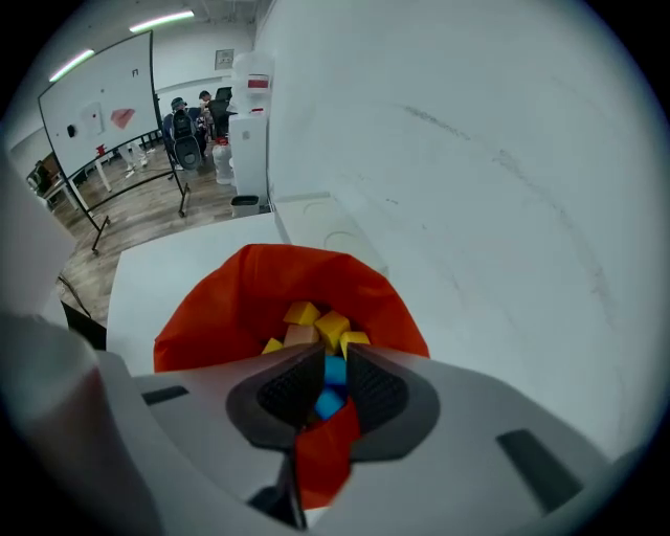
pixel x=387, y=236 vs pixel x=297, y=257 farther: Pixel x=387, y=236
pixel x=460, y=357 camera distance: 0.165 m
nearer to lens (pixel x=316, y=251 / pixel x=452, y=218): Pixel x=316, y=251
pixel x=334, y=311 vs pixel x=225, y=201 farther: Pixel x=225, y=201
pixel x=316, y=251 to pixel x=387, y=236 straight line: 0.175 m
